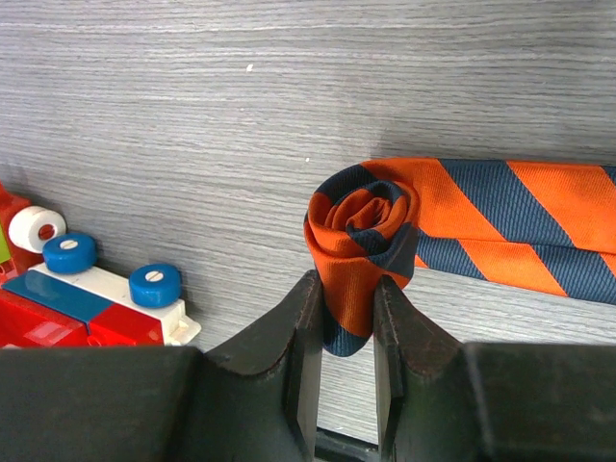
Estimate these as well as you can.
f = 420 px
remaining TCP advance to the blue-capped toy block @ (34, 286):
46 millimeters
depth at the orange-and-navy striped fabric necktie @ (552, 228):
152 millimeters
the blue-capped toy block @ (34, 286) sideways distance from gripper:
Left 181 millimeters
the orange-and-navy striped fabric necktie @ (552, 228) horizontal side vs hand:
Right
